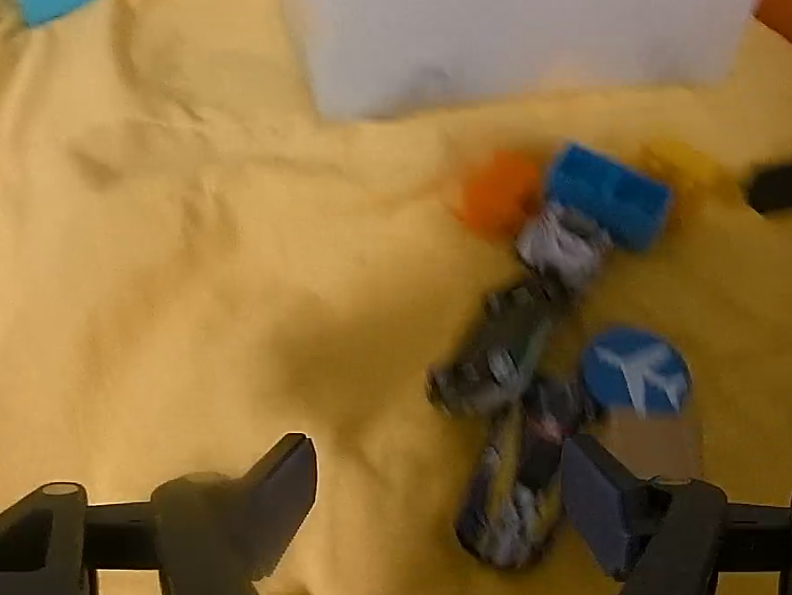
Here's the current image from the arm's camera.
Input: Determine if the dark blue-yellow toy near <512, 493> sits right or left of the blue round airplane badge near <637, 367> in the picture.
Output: left
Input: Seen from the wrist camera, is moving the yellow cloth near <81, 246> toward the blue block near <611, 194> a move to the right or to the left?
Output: right
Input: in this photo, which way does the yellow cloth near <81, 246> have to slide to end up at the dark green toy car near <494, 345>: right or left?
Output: right
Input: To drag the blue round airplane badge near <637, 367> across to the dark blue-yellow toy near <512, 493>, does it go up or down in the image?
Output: down
